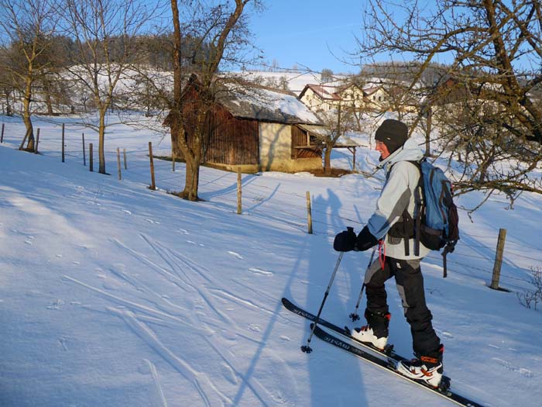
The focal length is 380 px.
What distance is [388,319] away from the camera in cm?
361

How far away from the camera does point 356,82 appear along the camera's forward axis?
5.07 meters

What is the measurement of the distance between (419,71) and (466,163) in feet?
5.03

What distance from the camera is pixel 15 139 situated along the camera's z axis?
94.8ft

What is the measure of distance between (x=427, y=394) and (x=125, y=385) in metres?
2.38

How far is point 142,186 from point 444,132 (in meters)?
12.7

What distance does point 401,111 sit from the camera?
4.82 metres

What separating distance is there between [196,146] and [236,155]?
11.4 meters

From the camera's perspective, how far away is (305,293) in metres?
5.05

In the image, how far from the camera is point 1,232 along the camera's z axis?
5449 mm

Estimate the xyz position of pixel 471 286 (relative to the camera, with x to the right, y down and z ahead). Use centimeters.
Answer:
(376, 156, 712)

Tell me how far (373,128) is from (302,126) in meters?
23.2

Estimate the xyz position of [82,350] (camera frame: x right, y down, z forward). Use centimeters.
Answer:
(-158, 122, 317)

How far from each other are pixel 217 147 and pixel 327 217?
13.9 meters

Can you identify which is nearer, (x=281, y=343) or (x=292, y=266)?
(x=281, y=343)

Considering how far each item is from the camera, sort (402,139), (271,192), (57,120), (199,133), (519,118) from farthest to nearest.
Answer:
(57,120) > (271,192) > (199,133) > (519,118) > (402,139)

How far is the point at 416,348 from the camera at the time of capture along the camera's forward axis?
3.20 m

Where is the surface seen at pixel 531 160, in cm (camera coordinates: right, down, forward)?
(352, -57, 511)

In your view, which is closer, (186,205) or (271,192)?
(186,205)

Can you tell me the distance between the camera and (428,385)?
312cm

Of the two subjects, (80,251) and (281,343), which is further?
(80,251)

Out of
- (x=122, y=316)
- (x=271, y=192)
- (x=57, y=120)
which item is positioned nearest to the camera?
(x=122, y=316)

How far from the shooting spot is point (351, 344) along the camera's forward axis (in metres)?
3.75
